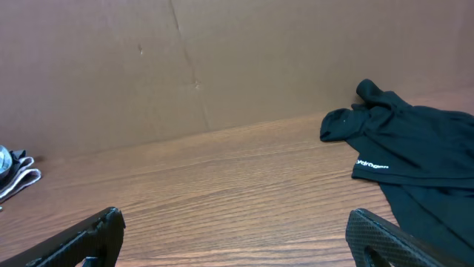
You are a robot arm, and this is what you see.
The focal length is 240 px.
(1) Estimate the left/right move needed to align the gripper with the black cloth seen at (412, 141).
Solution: Right by 11.1 in.
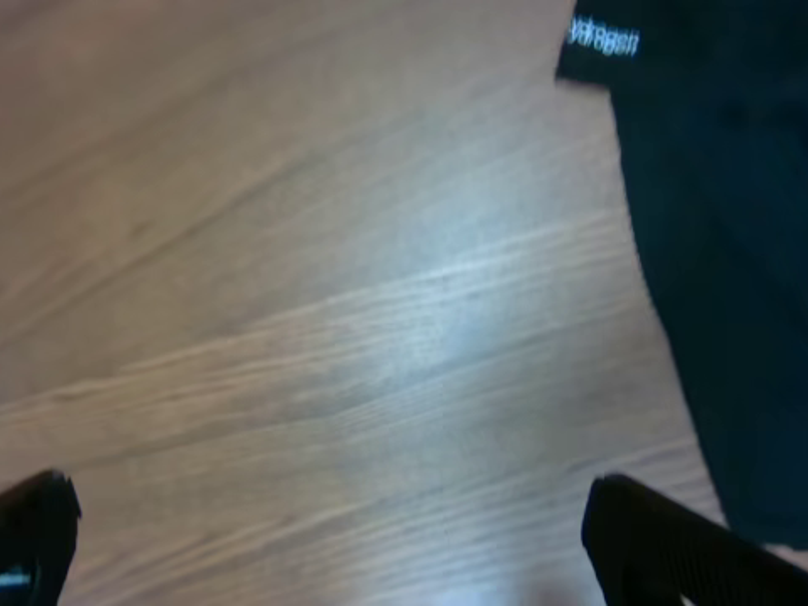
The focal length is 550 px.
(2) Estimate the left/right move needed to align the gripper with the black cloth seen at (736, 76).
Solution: Right by 10.0 in.
